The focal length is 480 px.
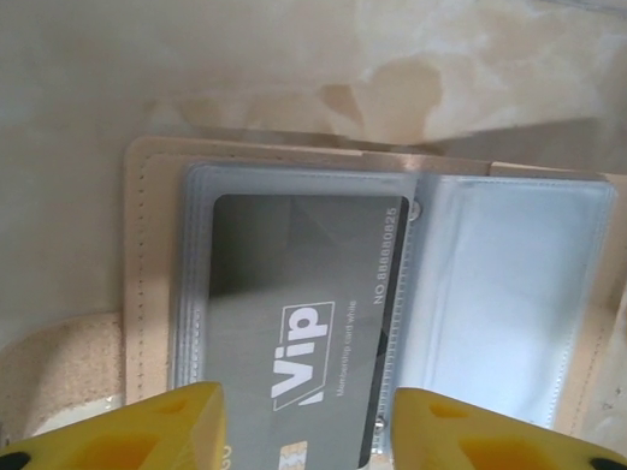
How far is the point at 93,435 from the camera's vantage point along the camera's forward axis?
69 millimetres

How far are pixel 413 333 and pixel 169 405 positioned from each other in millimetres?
85

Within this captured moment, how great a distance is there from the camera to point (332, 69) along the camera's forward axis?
119mm

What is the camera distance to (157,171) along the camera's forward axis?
10.4 cm

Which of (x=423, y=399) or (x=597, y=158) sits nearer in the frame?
(x=423, y=399)

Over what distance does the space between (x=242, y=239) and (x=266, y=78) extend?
0.126 feet

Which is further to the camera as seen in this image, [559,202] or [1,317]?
[559,202]

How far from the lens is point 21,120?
0.09 meters

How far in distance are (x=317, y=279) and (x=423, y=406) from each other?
0.165ft

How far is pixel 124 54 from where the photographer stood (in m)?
0.10

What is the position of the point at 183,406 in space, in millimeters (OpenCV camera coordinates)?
(-22, 29, 79)

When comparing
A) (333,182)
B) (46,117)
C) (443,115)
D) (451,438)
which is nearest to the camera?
(451,438)

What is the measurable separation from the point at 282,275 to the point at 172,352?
0.03 meters

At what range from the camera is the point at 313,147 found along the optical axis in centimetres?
12.2

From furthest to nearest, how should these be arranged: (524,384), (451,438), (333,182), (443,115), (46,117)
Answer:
(524,384) > (443,115) > (333,182) > (46,117) > (451,438)

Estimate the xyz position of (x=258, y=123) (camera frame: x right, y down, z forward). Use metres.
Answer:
(-0.013, -0.027, 0.113)

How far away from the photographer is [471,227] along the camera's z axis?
0.14m

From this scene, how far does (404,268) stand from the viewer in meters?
0.14

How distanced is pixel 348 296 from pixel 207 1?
8.0 centimetres

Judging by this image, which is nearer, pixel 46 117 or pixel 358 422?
pixel 46 117

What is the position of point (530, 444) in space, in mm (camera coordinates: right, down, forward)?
(32, 31, 70)

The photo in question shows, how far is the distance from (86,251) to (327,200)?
57 millimetres

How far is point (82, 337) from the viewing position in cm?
10.6
